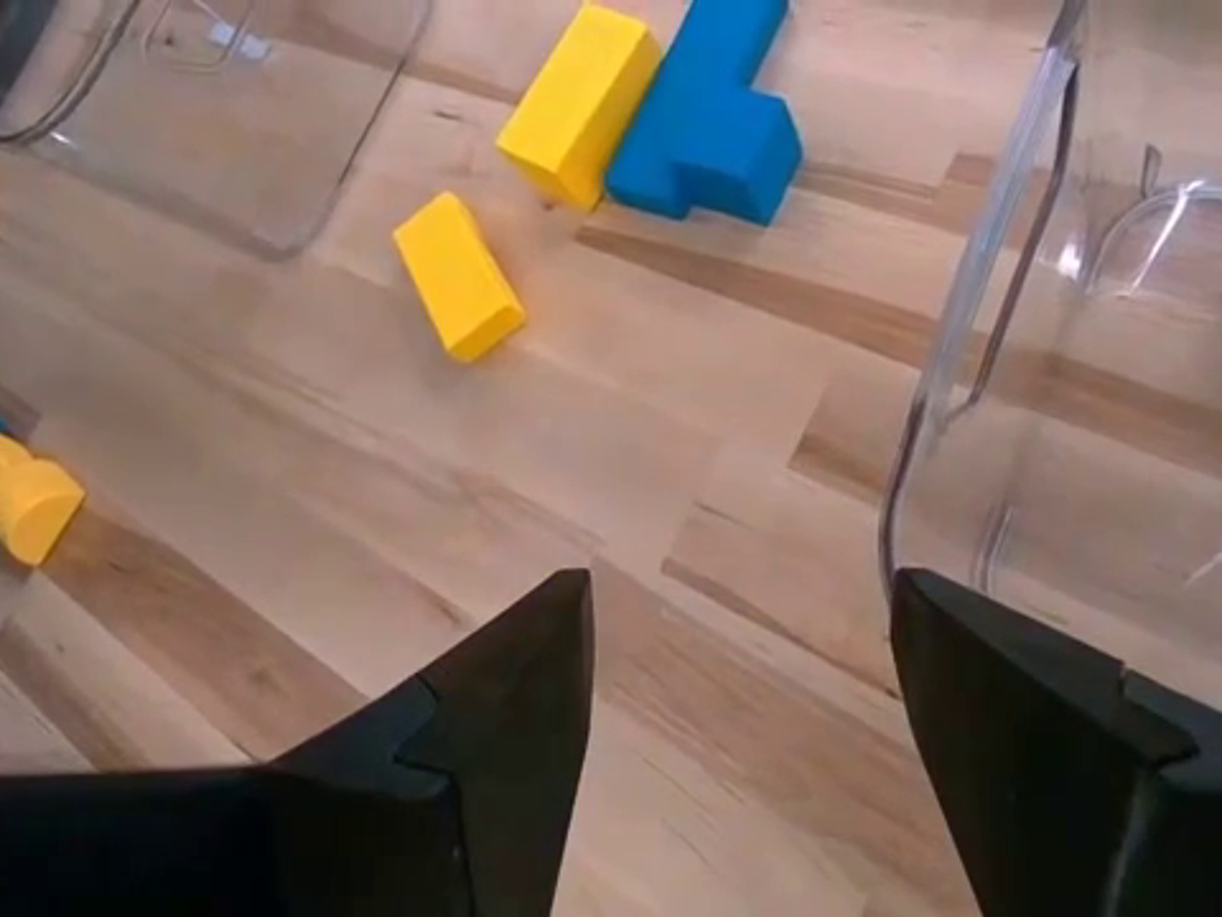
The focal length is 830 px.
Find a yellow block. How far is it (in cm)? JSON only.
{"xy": [566, 128], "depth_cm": 28.1}
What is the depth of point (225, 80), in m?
0.401
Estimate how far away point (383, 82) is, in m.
0.361
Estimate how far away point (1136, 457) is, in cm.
22.3
